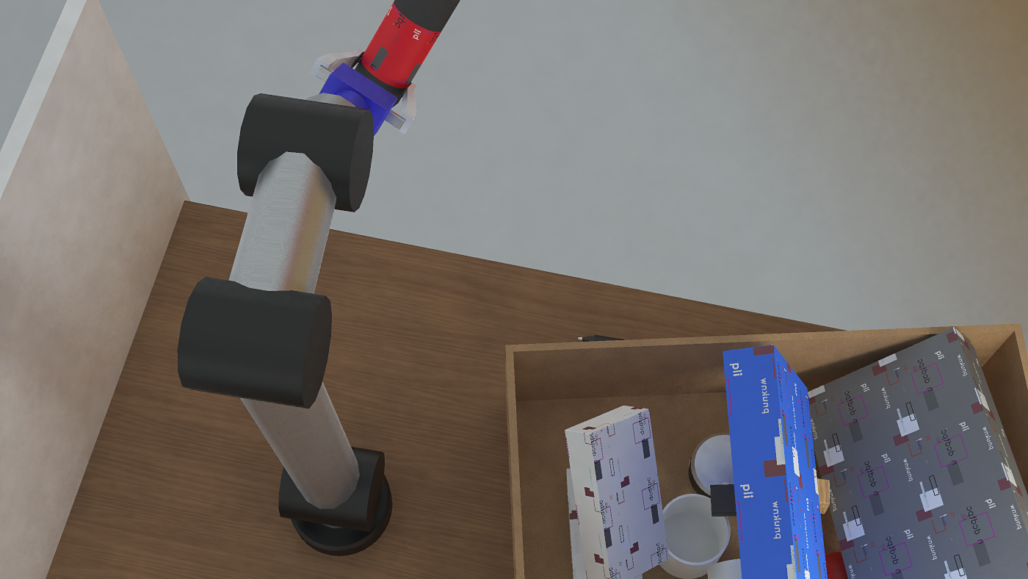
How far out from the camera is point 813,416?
1570 mm

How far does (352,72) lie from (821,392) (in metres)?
0.681

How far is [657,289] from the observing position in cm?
252.6

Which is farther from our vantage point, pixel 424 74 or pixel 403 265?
pixel 424 74

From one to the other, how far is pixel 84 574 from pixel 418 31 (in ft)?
2.499

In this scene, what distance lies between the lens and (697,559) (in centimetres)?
156.2

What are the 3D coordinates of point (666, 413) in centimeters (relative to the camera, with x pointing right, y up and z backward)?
(19.2, -15.6, -165.5)

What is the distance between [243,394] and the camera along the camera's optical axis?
1.059m

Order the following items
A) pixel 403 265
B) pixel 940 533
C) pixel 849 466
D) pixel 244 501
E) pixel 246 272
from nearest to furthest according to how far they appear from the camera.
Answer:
pixel 246 272 < pixel 940 533 < pixel 849 466 < pixel 244 501 < pixel 403 265

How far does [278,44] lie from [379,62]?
141.9cm

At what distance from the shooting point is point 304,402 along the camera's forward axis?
105.7cm

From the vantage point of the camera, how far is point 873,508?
4.822 ft

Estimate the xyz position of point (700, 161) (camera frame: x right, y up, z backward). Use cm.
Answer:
(37.7, 25.9, -264.6)

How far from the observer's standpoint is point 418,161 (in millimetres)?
2644

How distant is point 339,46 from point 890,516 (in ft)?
5.593

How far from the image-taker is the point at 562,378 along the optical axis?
1594 millimetres

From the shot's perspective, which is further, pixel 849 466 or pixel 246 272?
pixel 849 466
